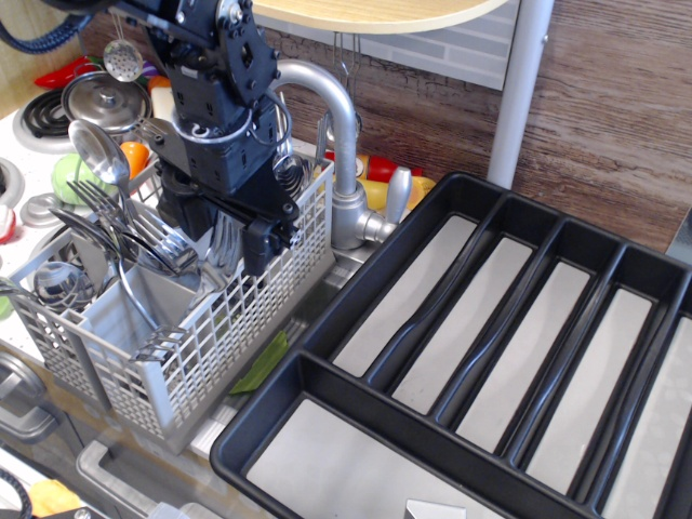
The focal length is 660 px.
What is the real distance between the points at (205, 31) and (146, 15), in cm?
3.4
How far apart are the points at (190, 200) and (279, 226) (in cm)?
6.4
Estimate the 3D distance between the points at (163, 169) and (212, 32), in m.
0.138
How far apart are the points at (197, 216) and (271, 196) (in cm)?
7.5
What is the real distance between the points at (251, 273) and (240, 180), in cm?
6.7
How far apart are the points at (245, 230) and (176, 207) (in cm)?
5.6
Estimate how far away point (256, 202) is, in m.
0.357
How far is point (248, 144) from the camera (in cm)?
34.9
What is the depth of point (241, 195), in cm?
36.0
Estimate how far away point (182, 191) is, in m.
0.385
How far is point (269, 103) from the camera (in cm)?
34.8
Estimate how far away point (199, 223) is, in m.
0.419
